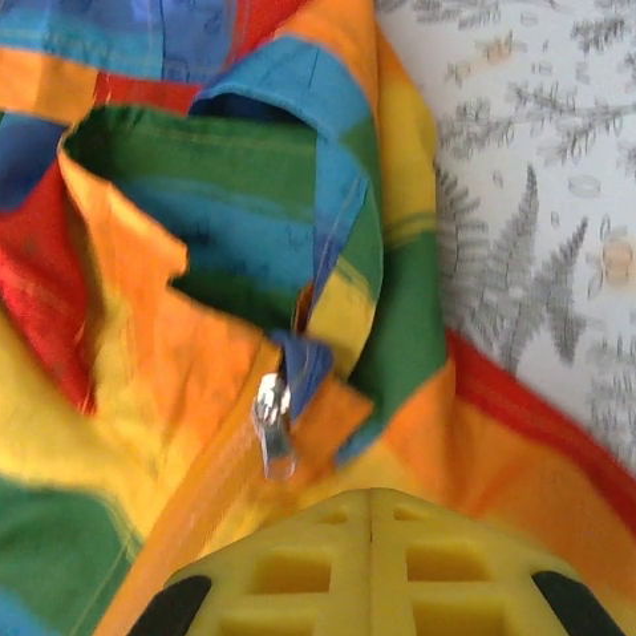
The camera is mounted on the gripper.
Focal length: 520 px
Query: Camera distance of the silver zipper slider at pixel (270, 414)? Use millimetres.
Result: About 149 mm
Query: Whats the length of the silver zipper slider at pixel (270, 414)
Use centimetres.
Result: About 3.2 cm
